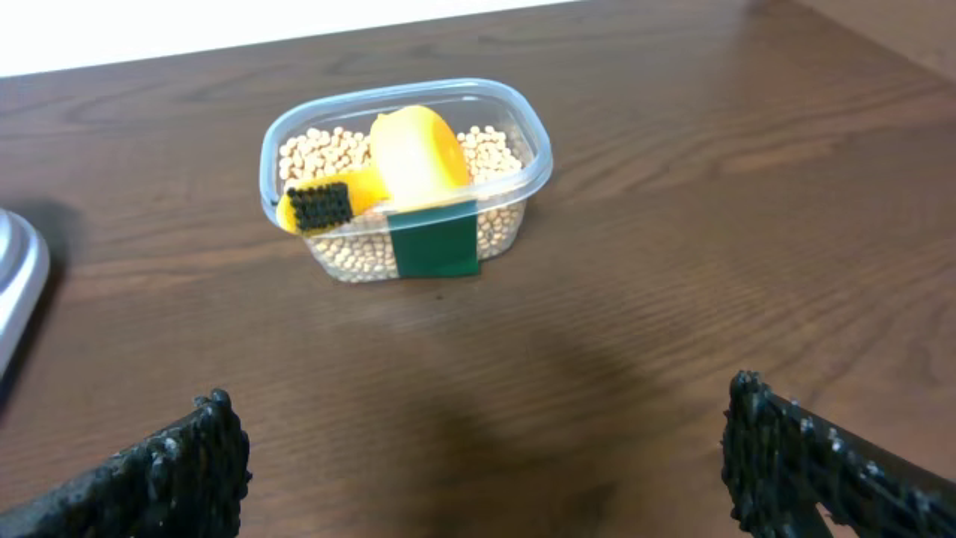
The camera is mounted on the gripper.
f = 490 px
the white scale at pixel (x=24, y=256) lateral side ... Left.
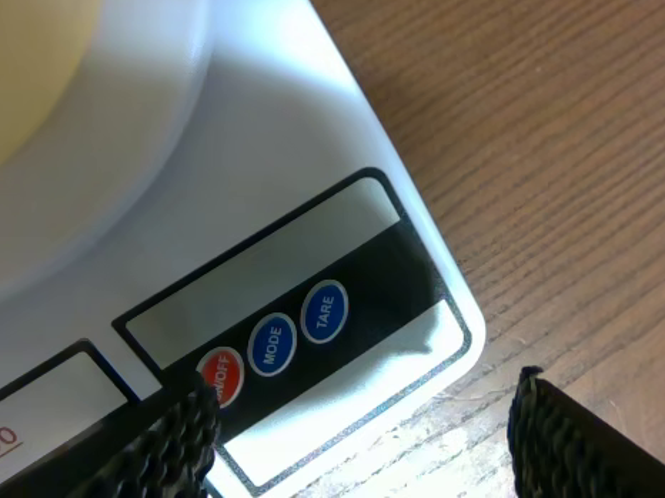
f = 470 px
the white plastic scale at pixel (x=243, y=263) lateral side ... Left.
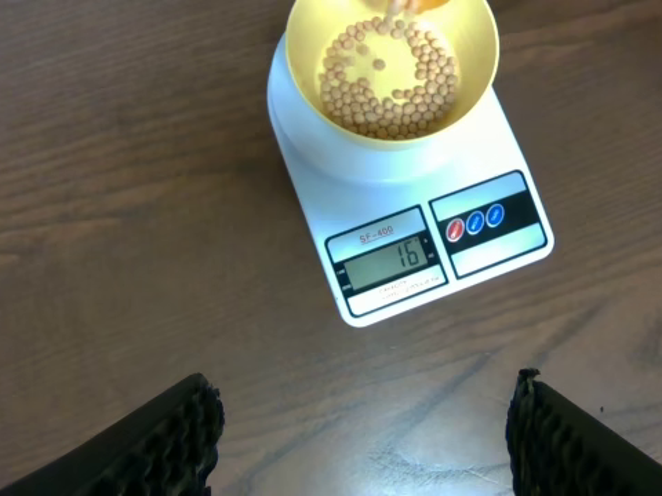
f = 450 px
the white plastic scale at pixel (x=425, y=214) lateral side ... Right.
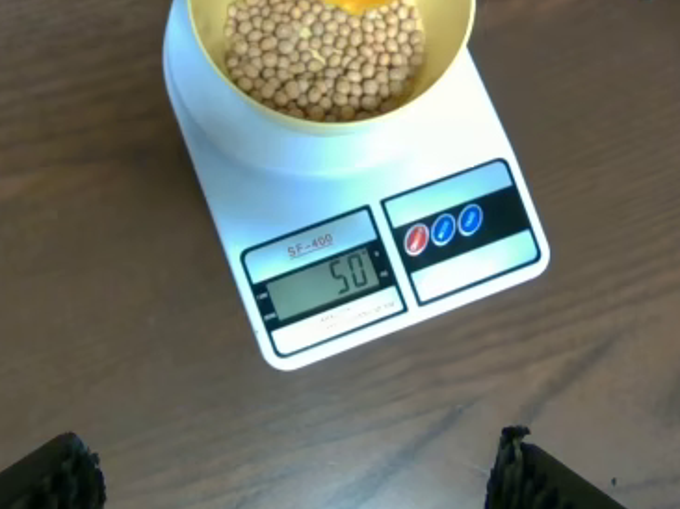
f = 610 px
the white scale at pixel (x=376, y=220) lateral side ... Right.
